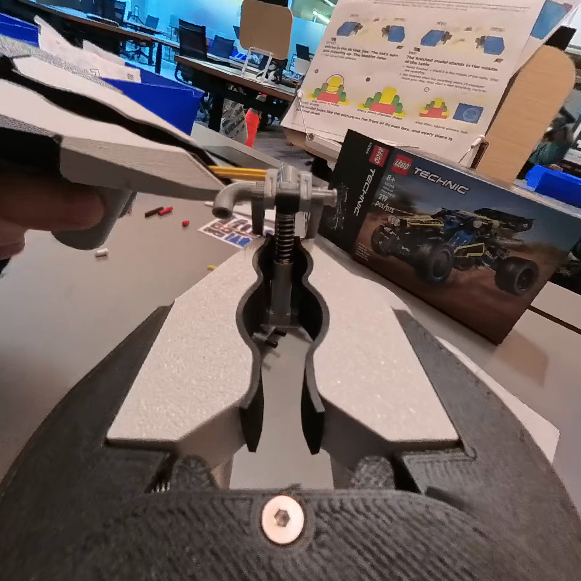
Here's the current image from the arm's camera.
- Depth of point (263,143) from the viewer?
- About 4.288 meters from the camera.
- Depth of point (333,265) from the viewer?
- About 0.113 meters from the camera.
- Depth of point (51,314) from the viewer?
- About 0.238 meters from the camera.
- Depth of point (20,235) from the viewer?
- About 0.167 meters from the camera.
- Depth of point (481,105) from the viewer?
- About 0.453 meters from the camera.
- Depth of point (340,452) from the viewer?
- About 0.074 meters from the camera.
